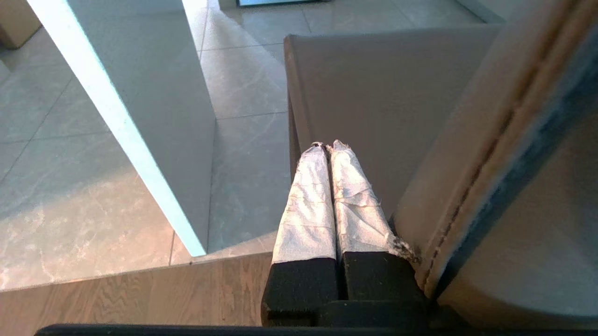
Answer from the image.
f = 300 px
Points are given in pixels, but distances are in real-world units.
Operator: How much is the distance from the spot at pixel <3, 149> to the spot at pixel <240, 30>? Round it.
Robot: about 124 centimetres
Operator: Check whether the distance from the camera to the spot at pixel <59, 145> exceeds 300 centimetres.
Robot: nope
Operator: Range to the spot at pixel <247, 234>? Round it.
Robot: about 88 centimetres
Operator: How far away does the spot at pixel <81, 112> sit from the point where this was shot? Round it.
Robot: about 131 centimetres
